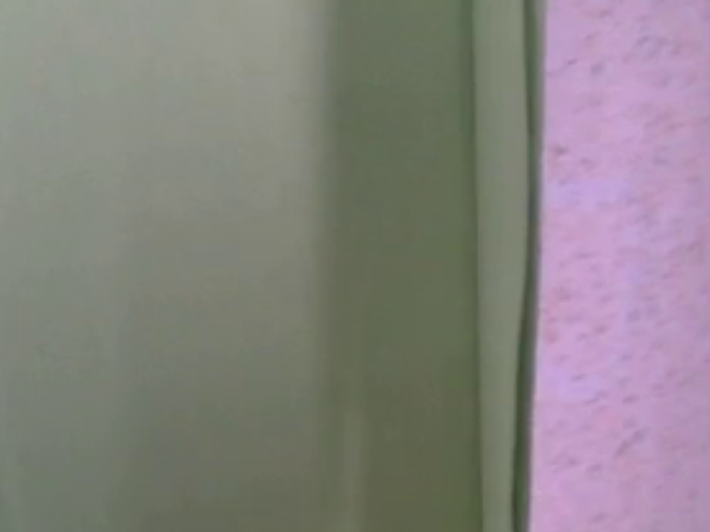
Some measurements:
more distant: the point at (600, 156) or the point at (682, 427): the point at (682, 427)
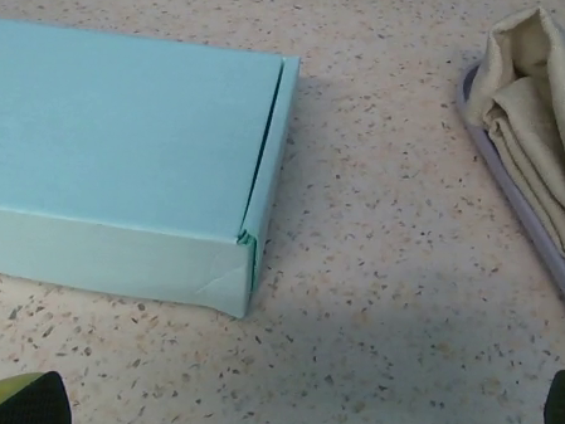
more distant: the point at (34, 10) or the point at (122, 413): the point at (34, 10)
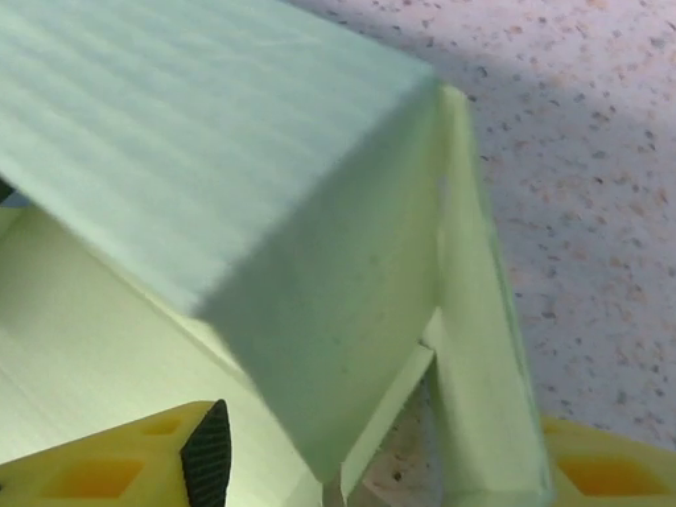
more distant: the point at (321, 466) or the point at (605, 326): the point at (605, 326)
